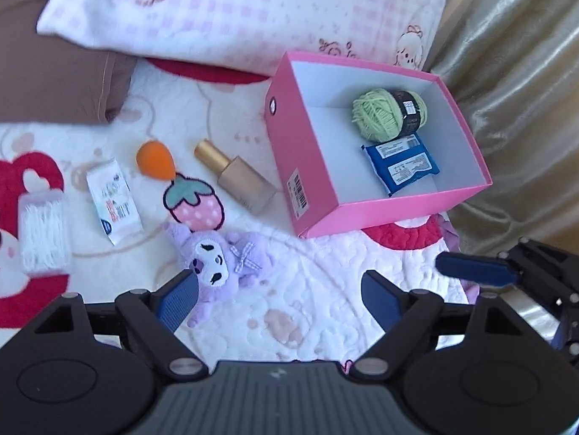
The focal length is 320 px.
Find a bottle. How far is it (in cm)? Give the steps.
Position in the image: (237, 177)
Edges: (198, 143), (267, 203)
Apparent span = √((267 − 198)² + (203 − 143)²) = 91 px
Real span ≈ 10.9 cm
Depth = focal length × real span ÷ apparent span = 320 × 10.9 ÷ 91 = 38.3 cm
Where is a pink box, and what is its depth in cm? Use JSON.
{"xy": [336, 202], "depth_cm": 28.4}
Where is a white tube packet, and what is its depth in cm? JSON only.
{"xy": [117, 212], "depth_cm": 30.6}
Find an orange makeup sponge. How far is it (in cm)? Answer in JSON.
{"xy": [155, 162], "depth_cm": 33.2}
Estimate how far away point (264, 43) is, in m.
0.40
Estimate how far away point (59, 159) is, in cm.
31.6
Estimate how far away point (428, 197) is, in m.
0.34
